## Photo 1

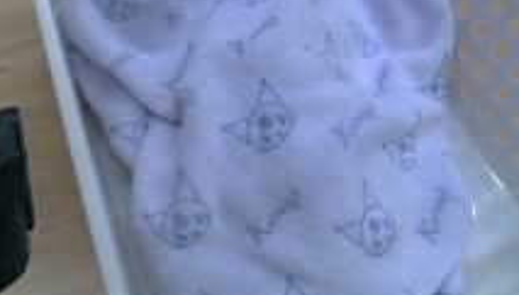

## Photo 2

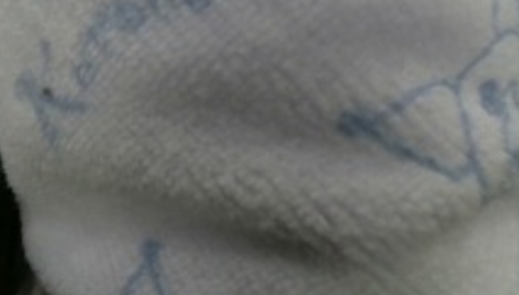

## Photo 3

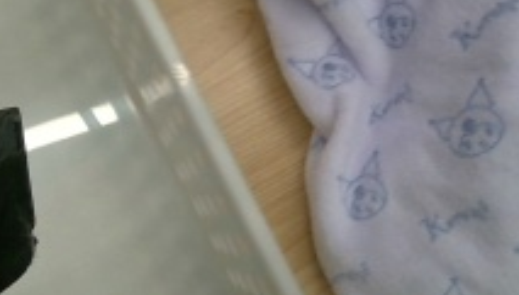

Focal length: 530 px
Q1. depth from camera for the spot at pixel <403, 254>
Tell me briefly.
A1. About 8.5 in from the camera.

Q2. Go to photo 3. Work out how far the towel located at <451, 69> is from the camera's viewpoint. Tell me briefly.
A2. Somewhere near 8.4 in.

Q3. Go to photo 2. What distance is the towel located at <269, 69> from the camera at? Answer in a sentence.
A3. It's about 2.3 in away.

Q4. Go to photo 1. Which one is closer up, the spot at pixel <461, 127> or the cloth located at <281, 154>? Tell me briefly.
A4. Should be the cloth located at <281, 154>.

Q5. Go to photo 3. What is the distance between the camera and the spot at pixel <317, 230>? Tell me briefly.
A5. About 8.8 in from the camera.

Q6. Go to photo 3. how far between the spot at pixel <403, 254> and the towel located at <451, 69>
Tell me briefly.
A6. About 3.0 in.

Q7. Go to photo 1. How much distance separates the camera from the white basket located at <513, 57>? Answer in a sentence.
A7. The white basket located at <513, 57> sits about 10.0 in away.

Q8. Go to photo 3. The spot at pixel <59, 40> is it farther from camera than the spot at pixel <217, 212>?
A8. Yep

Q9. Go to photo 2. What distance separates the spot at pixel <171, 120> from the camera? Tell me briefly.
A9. About 2.4 in from the camera.

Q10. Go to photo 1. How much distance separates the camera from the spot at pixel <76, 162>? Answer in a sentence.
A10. I'd say 6.5 in.

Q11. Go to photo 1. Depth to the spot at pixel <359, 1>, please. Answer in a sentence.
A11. It's roughly 11.7 in from the lens.

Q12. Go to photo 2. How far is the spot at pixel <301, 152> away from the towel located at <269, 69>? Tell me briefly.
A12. Around 0.4 in.

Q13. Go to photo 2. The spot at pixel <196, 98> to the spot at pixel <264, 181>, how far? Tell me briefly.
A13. 0.5 in

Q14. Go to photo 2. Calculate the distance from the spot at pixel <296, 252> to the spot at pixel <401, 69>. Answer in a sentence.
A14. The distance is about 1.0 in.

